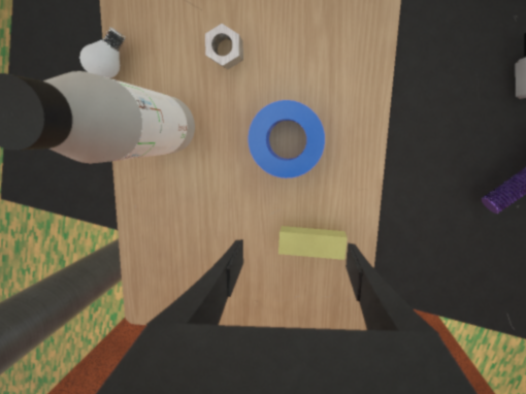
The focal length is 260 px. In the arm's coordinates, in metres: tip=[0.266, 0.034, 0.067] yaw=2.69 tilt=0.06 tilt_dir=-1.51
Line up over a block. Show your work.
Block: pixel (313, 242)
Spot straight below the gripper: (298, 220)
Error right in the picture ≈ 0.014 m
Error up in the picture ≈ -0.014 m
Picture right, in the arm's axes = (cos(yaw), sin(yaw)) = (cos(2.69), sin(2.69)) = (-0.900, 0.436)
Picture up, in the arm's axes = (-sin(yaw), cos(yaw)) = (-0.436, -0.900)
Move = error right × picture right + error up × picture up = 0.014 × (-0.900, 0.436) + (-0.014) × (-0.436, -0.900) = (-0.006, 0.019) m
New position = tip + move = (0.266, 0.034) + (-0.006, 0.019) = (0.260, 0.053) m
Length of the move = √((-0.006)² + 0.019²) = 0.01992 m
Lined up already (within 0.02 m)? 0.01992 < 0.02, so yes
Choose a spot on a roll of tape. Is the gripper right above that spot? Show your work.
Roll of tape: pixel (261, 138)
Spot straight below the gripper: (298, 220)
Error right in the picture ≈ -0.030 m
Error up in the picture ≈ 0.071 m
Picture right, in the arm's axes = (cos(yaw), sin(yaw)) = (cos(2.69), sin(2.69)) = (-0.900, 0.436)
Picture up, in the arm's axes = (-sin(yaw), cos(yaw)) = (-0.436, -0.900)
Move = error right × picture right + error up × picture up = -0.030 × (-0.900, 0.436) + 0.071 × (-0.436, -0.900) = (-0.004, -0.077) m
New position = tip + move = (0.266, 0.034) + (-0.004, -0.077) = (0.262, -0.043) m
Length of the move = √((-0.004)² + (-0.077)²) = 0.077 m
Lined up (within 0.02 m)? 0.077 ≥ 0.02, so no
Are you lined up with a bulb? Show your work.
Bulb: pixel (103, 55)
Spot straight below the gripper: (298, 220)
Error right in the picture ≈ -0.150 m
Error up in the picture ≈ 0.128 m
Picture right, in the arm's axes = (cos(yaw), sin(yaw)) = (cos(2.69), sin(2.69)) = (-0.900, 0.436)
Picture up, in the arm's axes = (-sin(yaw), cos(yaw)) = (-0.436, -0.900)
Move = error right × picture right + error up × picture up = -0.150 × (-0.900, 0.436) + 0.128 × (-0.436, -0.900) = (0.079, -0.181) m
New position = tip + move = (0.266, 0.034) + (0.079, -0.181) = (0.345, -0.147) m
Length of the move = √(0.079² + (-0.181)²) = 0.197 m
Lined up (within 0.02 m)? 0.197 ≥ 0.02, so no
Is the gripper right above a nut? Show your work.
Nut: pixel (217, 39)
Spot straight below the gripper: (298, 220)
Error right in the picture ≈ -0.068 m
Error up in the picture ≈ 0.146 m
Picture right, in the arm's axes = (cos(yaw), sin(yaw)) = (cos(2.69), sin(2.69)) = (-0.900, 0.436)
Picture up, in the arm's axes = (-sin(yaw), cos(yaw)) = (-0.436, -0.900)
Move = error right × picture right + error up × picture up = -0.068 × (-0.900, 0.436) + 0.146 × (-0.436, -0.900) = (-0.002, -0.161) m
New position = tip + move = (0.266, 0.034) + (-0.002, -0.161) = (0.264, -0.127) m
Length of the move = √((-0.002)² + (-0.161)²) = 0.161 m
Lined up (within 0.02 m)? 0.161 ≥ 0.02, so no
